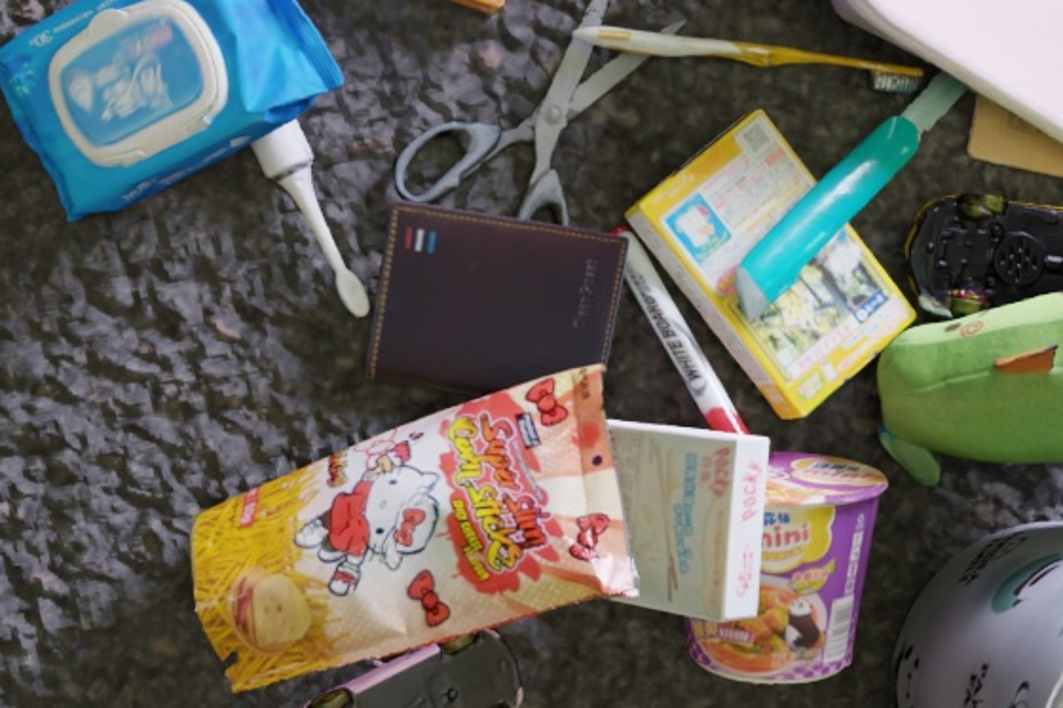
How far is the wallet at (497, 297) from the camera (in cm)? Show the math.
Endpoints: (380, 289), (614, 324)
True span ≈ 11.9 cm
Span in the image = √((614 − 380)² + (324 − 289)²) = 237 px
Focal length ≈ 1740 px
Depth = focal length × true span / span in the image = 1740 × 11.9 / 237 = 87.4 cm
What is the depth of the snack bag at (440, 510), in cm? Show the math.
Endpoints: (193, 586), (619, 481)
True span ≈ 20.8 cm
Span in the image = √((619 − 193)² + (586 − 481)²) = 439 px
Depth = focal length × true span / span in the image = 1740 × 20.8 / 439 = 82.4 cm
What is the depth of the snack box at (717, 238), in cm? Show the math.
Endpoints: (688, 162), (857, 374)
True span ≈ 14.1 cm
Span in the image = √((857 − 688)² + (374 − 162)²) = 271 px
Depth = focal length × true span / span in the image = 1740 × 14.1 / 271 = 90.5 cm
